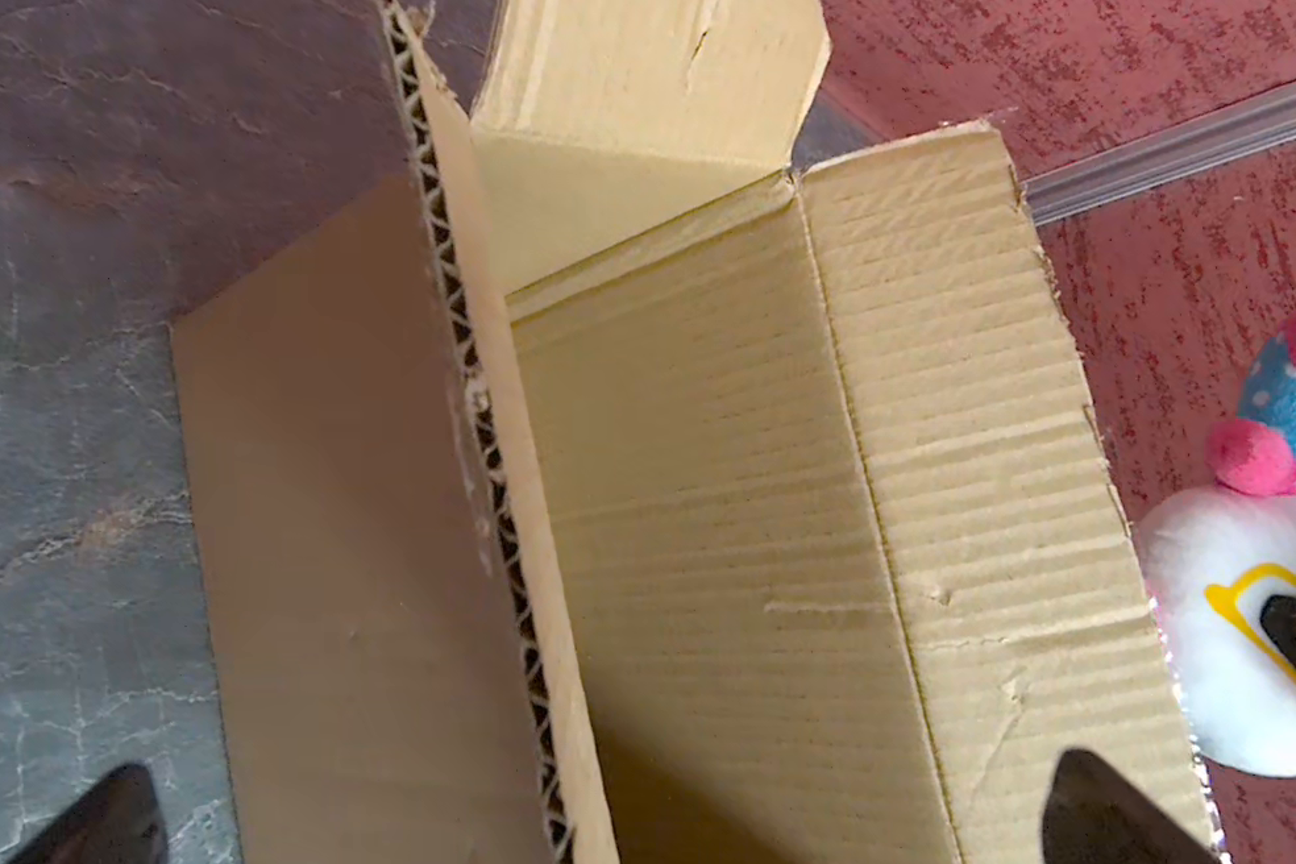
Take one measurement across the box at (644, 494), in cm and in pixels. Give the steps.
Physical size ≈ 26.4 cm
Edge pixels: (202, 562), (1092, 426)
Apparent size = √((1092 − 202)² + (562 − 426)²) = 900 px
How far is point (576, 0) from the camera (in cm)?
19.1
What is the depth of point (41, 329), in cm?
26.8
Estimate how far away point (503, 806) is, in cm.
18.5
